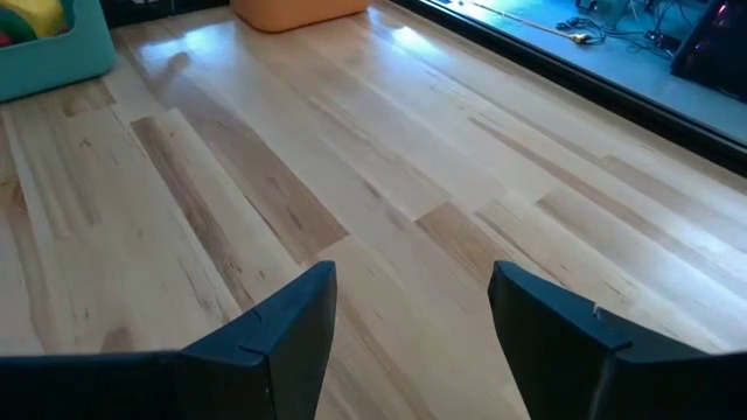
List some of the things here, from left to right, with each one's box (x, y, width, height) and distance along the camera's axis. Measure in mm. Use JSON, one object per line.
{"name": "teal plastic bin", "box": [0, 0, 116, 103], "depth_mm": 372}
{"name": "black electronic device", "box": [671, 0, 76, 100], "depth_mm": 2056}

